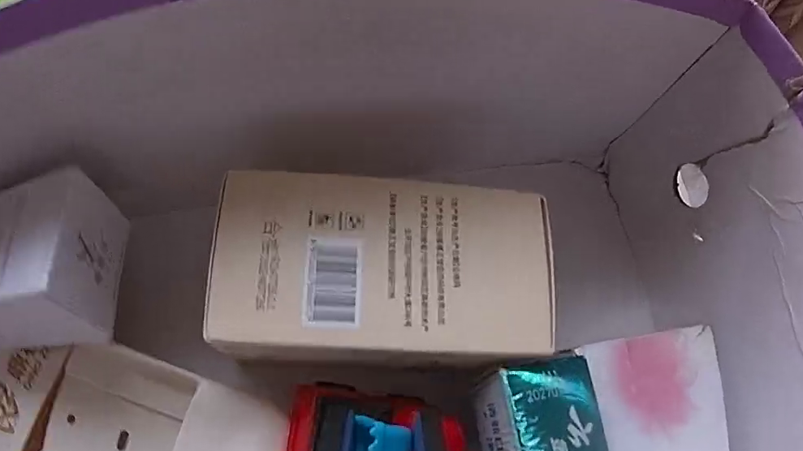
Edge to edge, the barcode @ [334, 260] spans 0.5 in.
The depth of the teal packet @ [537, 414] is 5.2 in.
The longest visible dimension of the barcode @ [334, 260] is 0.9 in.
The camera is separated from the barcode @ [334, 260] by 5.2 in.
